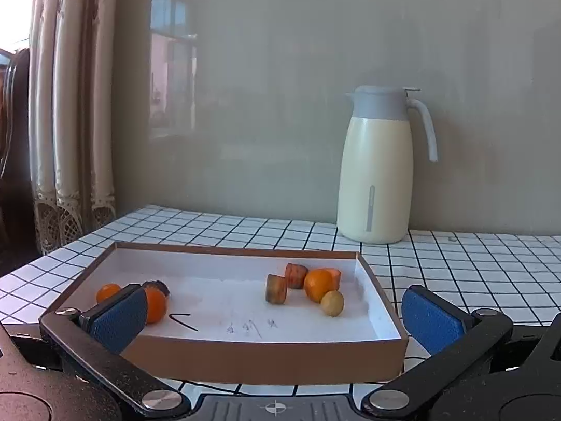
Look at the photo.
How long is the grey lid? Tell me briefly.
Answer: It's 0.093 m long.
Depth-wise, the grey lid or the small yellow fruit: which comes first? Tell me briefly.
Answer: The small yellow fruit is in front.
